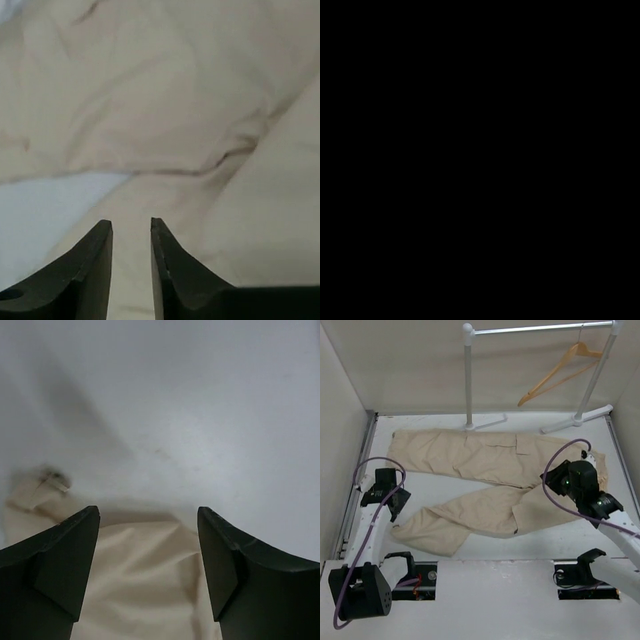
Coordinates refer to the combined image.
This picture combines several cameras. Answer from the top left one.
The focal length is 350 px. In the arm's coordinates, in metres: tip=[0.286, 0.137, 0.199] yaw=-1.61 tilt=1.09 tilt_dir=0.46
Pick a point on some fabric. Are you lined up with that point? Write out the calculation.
Fabric: pixel (150, 80)
Spot straight below the gripper: (270, 209)
Offset right in the picture ~ -0.131 m
Offset up in the picture ~ 0.126 m
Picture right, in the arm's axes = (cos(yaw), sin(yaw)) = (cos(-1.61), sin(-1.61)) = (-0.039, -0.999)
Picture up, in the arm's axes = (-sin(yaw), cos(yaw)) = (0.999, -0.039)
Move = offset right * picture right + offset up * picture up = -0.131 * (-0.039, -0.999) + 0.126 * (0.999, -0.039) = (0.131, 0.126) m
Target = tip + move = (0.286, 0.137) + (0.131, 0.126) = (0.417, 0.263) m
Length of the move = sqrt(0.131**2 + 0.126**2) = 0.182 m
Lined up (within 0.02 m)? 0.182 >= 0.02, so no
